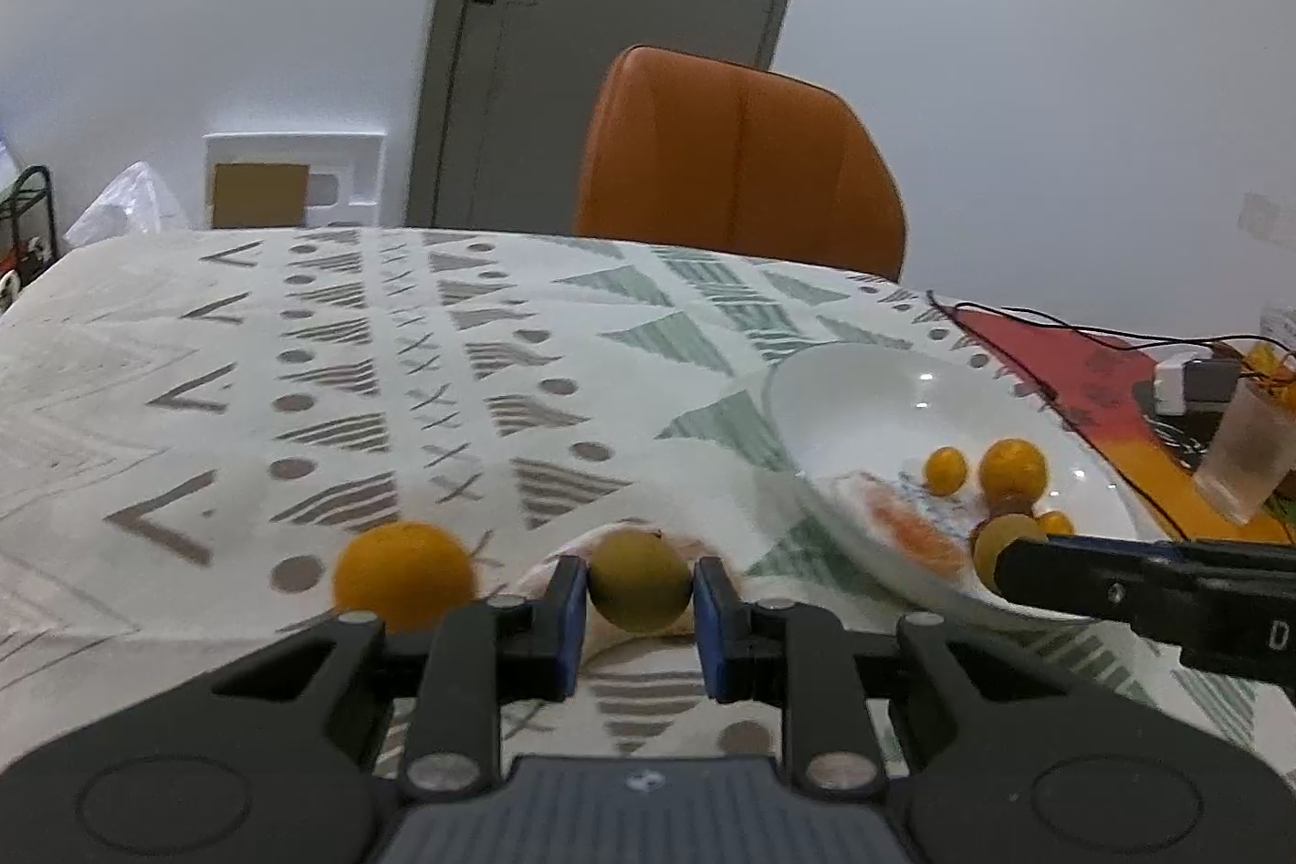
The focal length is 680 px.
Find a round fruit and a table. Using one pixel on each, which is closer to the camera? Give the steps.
Round fruit: at (640, 579), depth ~ 13.9 cm
Table: at (195, 369), depth ~ 27.1 cm
Compare the depths: 13.9 < 27.1
Closer: round fruit
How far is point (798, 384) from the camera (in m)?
0.322
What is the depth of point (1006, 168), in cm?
100.2
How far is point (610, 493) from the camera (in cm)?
26.8
